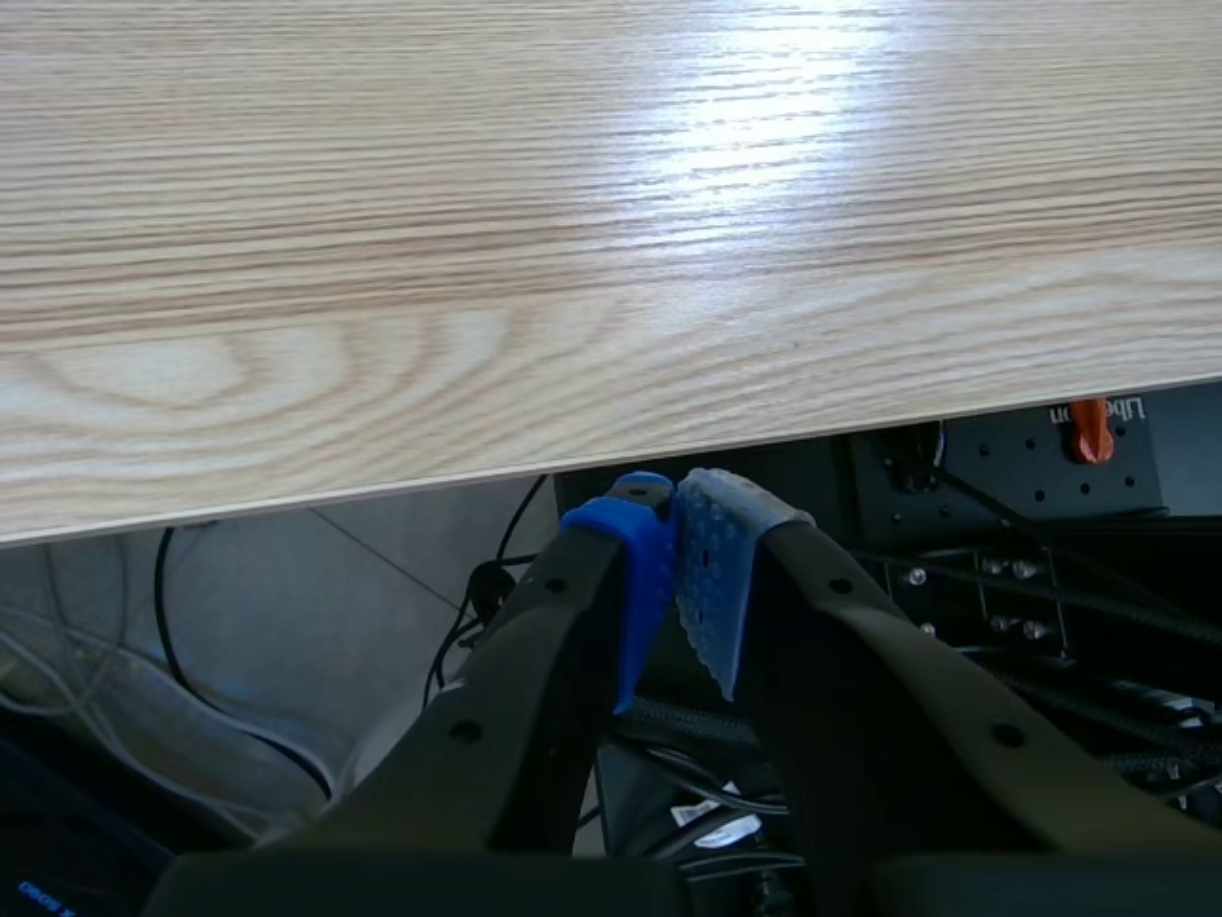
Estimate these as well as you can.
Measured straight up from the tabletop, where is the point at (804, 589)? Around 71 millimetres
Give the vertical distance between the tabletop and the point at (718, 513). Around 48 millimetres
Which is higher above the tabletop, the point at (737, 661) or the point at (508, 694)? The point at (508, 694)
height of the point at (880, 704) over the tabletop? Around 85 millimetres
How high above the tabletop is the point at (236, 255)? Around 0 millimetres
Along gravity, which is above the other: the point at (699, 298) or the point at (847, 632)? The point at (847, 632)
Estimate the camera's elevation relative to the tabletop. Around 157 millimetres
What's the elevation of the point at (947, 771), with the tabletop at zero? Around 96 millimetres
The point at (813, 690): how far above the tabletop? Around 71 millimetres
